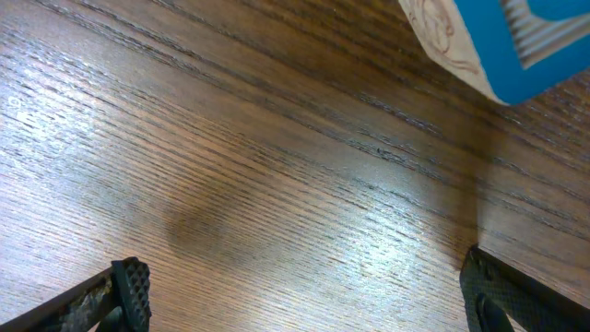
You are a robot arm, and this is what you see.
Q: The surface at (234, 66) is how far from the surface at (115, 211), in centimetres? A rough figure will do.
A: 6 centimetres
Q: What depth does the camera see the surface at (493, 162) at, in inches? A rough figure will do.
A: 3 inches
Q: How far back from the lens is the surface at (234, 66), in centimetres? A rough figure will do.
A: 7 centimetres
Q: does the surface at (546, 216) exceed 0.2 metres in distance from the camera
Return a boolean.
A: False
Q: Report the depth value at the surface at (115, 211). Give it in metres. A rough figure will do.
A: 0.10 metres
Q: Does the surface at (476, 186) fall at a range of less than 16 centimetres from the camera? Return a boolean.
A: True
